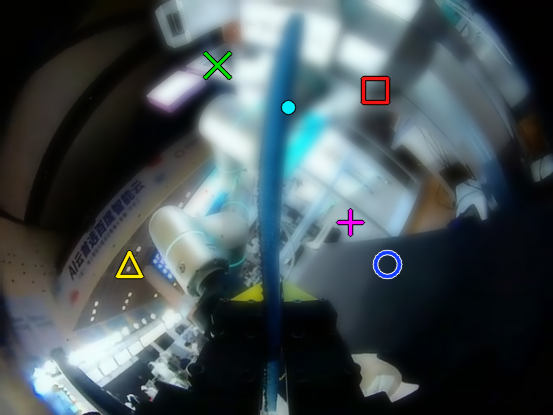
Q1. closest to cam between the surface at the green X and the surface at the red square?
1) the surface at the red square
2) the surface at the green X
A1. 1

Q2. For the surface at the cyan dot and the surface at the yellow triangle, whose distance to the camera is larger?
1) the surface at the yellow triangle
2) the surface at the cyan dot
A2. 1

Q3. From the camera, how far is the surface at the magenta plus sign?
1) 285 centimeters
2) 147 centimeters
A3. 1

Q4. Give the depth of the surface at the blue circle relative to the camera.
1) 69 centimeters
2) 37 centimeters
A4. 2

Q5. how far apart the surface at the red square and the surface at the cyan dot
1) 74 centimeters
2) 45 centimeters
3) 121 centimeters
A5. 2

